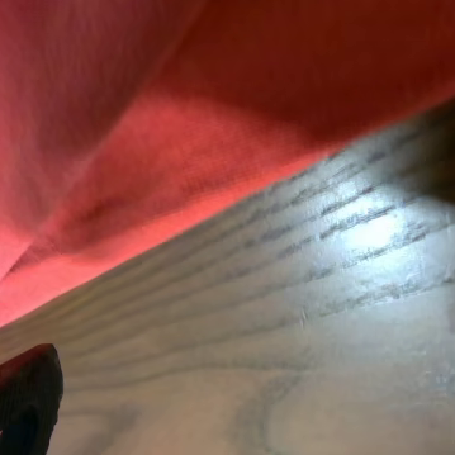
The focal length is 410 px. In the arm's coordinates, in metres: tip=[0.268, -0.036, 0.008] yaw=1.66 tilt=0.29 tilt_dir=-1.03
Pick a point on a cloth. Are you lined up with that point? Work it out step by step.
Cloth: pixel (76, 119)
Spot straight below the gripper: (281, 308)
Offset right in the image ≈ -0.048 m
Offset up in the image ≈ 0.051 m
Image right, in the arm's axes = (cos(yaw), sin(yaw)) = (cos(1.66), sin(1.66)) = (-0.089, 0.996)
Image up, in the arm's axes = (-sin(yaw), cos(yaw)) = (-0.996, -0.089)
Move = offset right × image right + offset up × image up = -0.048 × (-0.089, 0.996) + 0.051 × (-0.996, -0.089) = (-0.047, -0.052) m
Target = tip + move = (0.268, -0.036) + (-0.047, -0.052) = (0.221, -0.088) m
Distance to move = √((-0.047)² + (-0.052)²) = 0.070 m
Lined up (within 0.02 m)? 0.070 ≥ 0.02, so no
